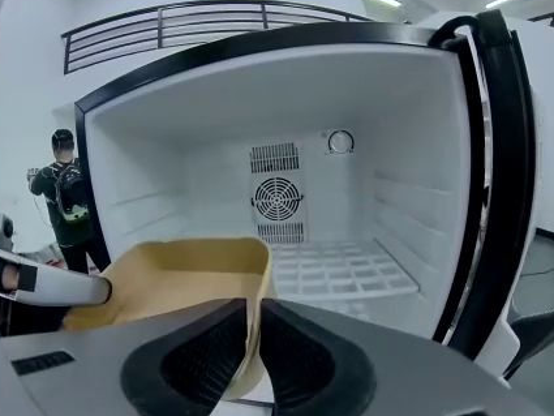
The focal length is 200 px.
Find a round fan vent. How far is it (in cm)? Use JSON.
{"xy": [275, 197], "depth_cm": 35.2}
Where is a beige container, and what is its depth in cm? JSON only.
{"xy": [157, 278], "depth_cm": 18.3}
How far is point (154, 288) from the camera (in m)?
0.17
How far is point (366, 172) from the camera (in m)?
0.32
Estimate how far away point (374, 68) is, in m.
0.14
